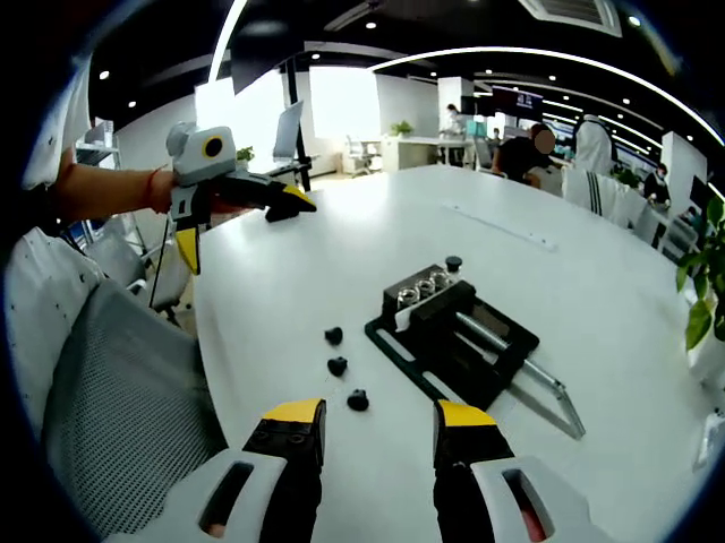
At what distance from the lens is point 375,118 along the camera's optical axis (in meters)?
4.35

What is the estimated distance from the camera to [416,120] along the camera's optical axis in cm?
485.4

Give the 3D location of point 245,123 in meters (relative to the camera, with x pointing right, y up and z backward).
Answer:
(-2.177, 2.810, -2.895)

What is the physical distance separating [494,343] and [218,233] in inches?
27.28

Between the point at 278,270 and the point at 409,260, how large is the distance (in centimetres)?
21.4

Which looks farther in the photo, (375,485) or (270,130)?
(270,130)

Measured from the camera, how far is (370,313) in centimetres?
28.2

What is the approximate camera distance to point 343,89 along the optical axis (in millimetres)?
3639

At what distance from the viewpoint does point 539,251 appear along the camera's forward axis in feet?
1.25

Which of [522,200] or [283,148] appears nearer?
[522,200]

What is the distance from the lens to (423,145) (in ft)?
12.23

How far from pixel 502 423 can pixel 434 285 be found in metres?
0.15

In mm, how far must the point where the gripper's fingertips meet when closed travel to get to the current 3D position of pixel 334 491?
94

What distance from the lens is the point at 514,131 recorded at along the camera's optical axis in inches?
82.08

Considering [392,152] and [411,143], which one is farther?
[392,152]

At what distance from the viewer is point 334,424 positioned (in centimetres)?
17.8

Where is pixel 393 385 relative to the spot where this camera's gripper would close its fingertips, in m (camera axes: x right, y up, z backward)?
(0.013, -0.025, -0.082)

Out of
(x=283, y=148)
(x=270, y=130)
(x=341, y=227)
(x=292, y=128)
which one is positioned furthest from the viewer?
(x=270, y=130)

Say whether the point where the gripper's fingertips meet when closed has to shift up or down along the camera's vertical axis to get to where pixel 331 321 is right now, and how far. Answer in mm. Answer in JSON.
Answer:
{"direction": "up", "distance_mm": 25}

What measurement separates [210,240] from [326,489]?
2.077 ft

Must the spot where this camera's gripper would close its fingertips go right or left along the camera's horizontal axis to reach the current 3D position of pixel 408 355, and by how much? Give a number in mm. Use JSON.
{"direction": "right", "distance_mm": 29}

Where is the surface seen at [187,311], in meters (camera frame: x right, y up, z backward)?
(-1.379, -0.157, -1.381)

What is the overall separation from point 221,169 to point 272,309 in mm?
193

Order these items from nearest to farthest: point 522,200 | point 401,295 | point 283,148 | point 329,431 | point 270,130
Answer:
point 329,431 → point 401,295 → point 522,200 → point 283,148 → point 270,130

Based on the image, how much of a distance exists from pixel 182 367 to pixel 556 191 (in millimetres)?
3004

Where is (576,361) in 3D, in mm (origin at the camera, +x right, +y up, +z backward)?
(229, -81, -194)

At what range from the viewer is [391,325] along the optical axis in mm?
254
